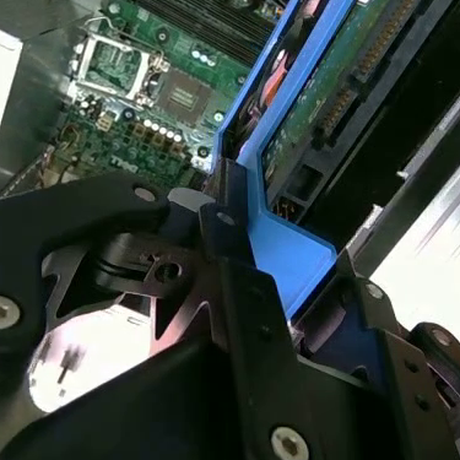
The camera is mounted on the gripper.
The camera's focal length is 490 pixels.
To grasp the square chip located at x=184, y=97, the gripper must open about 4 cm.
